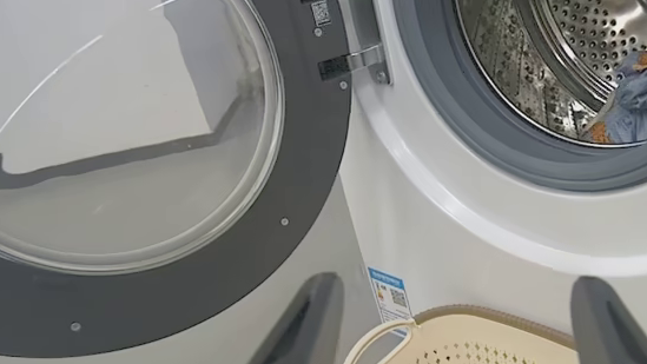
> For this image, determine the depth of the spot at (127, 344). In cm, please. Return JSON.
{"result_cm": 53.8}
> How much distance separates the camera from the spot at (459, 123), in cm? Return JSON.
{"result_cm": 54.3}
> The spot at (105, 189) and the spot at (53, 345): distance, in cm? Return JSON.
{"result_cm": 13.6}
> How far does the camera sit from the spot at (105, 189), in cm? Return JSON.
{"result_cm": 48.4}
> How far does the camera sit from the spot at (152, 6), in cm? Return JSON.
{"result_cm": 45.6}
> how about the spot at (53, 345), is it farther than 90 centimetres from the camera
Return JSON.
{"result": false}
